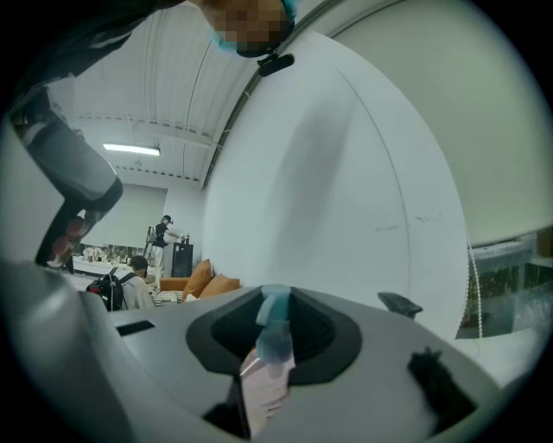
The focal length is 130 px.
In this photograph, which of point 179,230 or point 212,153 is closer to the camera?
point 212,153

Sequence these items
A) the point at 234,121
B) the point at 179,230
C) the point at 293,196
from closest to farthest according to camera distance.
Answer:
the point at 293,196 → the point at 234,121 → the point at 179,230

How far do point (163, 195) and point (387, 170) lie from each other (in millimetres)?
4171

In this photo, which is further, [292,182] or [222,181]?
[222,181]

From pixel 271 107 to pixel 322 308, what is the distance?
0.884 m

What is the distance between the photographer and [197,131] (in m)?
1.714

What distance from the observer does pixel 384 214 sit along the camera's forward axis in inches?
7.17

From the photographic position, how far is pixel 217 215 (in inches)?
52.85

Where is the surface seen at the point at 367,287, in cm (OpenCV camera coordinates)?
(15.3, 11.2, 18.7)

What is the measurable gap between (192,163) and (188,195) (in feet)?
3.001

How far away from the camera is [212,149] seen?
195.9 centimetres

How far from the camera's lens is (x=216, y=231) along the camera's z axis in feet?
4.163

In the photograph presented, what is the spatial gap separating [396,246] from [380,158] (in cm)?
15.7

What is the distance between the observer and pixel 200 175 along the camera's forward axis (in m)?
3.035

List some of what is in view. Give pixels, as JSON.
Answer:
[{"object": "bottle", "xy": [269, 344]}]

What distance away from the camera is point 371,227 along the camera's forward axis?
0.198 metres

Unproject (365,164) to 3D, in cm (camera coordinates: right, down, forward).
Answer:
(16.7, -11.2, 21.3)

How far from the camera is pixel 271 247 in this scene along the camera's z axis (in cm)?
43.1
